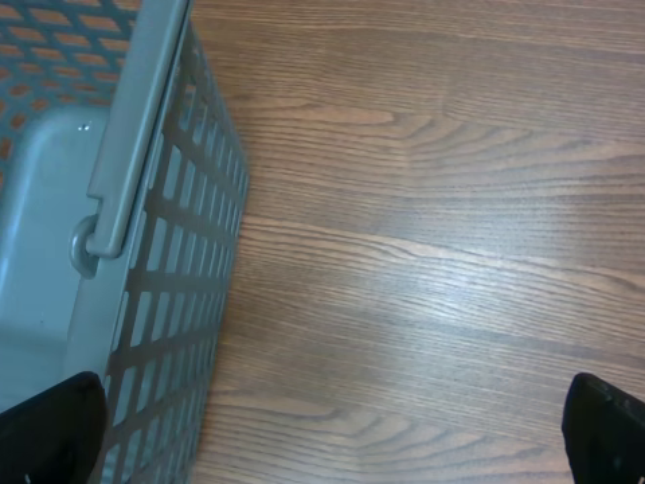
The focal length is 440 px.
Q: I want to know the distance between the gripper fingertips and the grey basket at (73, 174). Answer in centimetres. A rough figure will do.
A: around 45 centimeters
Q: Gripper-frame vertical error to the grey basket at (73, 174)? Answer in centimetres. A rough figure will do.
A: 6 centimeters down
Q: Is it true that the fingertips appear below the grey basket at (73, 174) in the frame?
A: yes
